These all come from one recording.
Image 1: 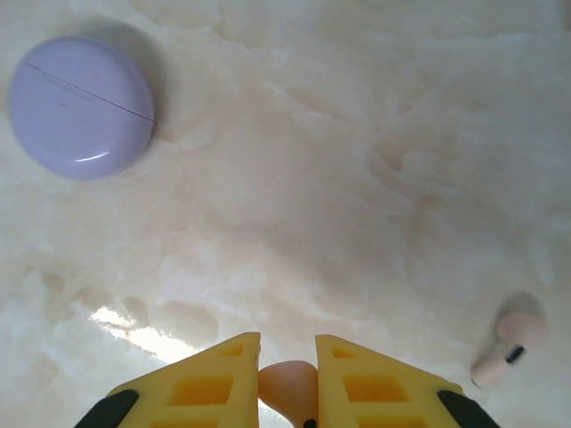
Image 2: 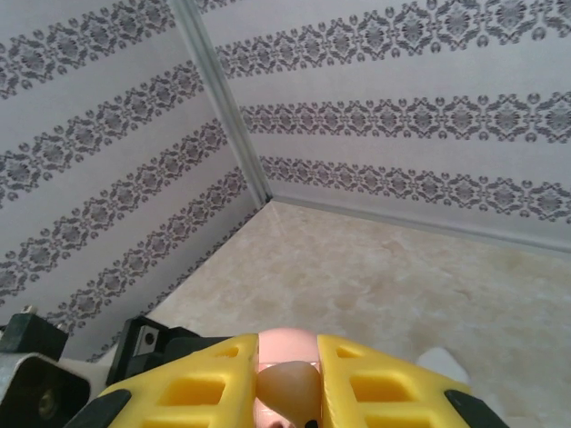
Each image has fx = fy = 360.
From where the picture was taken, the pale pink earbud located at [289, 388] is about 8cm away.
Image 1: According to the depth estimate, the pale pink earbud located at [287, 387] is 9cm from the camera.
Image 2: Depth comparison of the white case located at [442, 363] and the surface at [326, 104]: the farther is the surface at [326, 104].
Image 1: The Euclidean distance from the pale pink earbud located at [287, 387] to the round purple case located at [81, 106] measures 11cm.
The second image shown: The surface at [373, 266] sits 63cm from the camera.
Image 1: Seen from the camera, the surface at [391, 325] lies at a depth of 14cm.
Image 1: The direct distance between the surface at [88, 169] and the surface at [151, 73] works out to 4cm.
